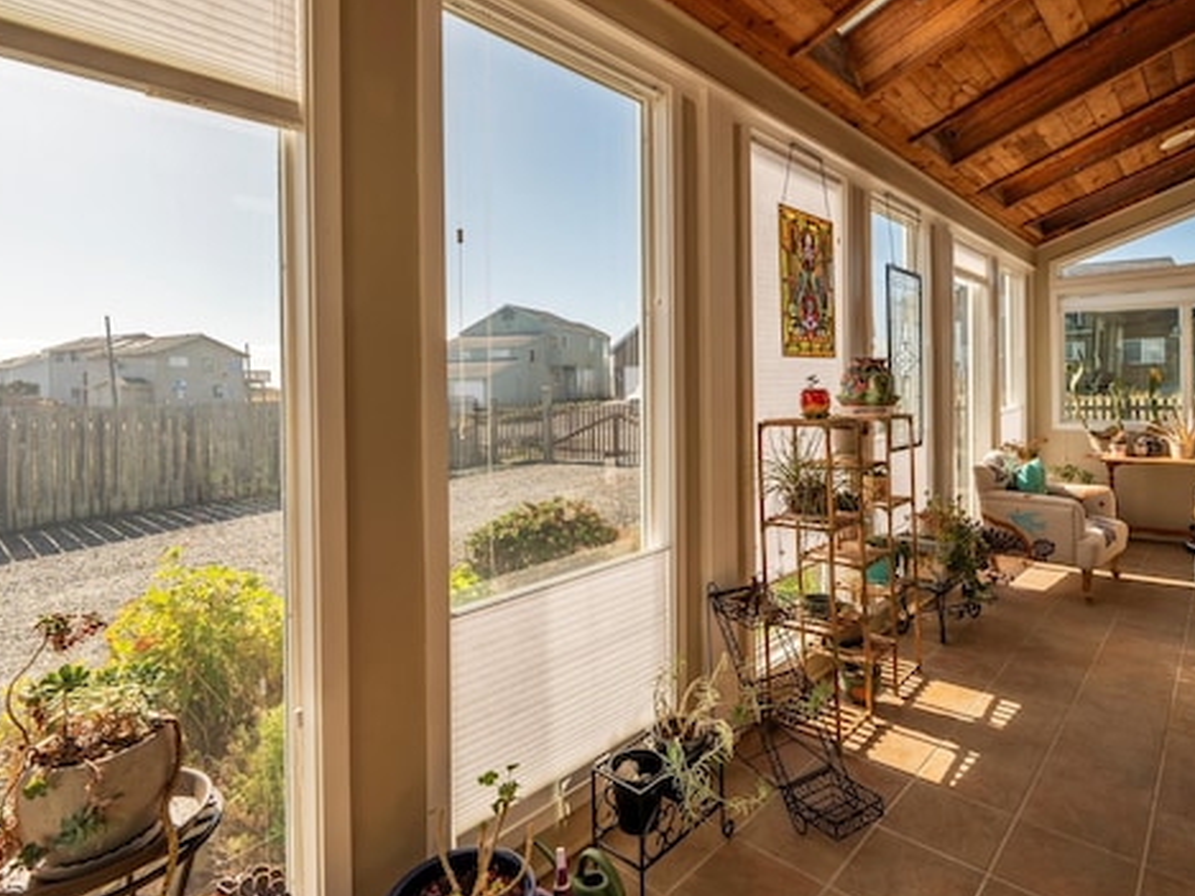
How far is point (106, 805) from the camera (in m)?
1.005
